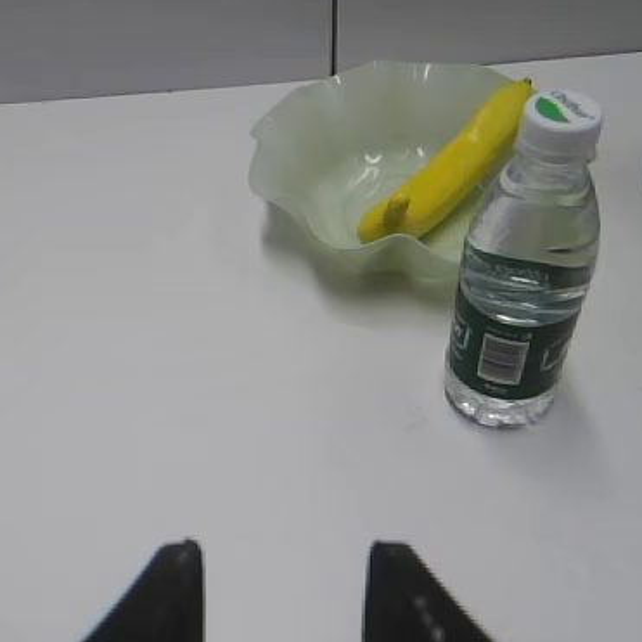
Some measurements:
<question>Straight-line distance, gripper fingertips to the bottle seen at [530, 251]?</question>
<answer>0.282 metres.</answer>
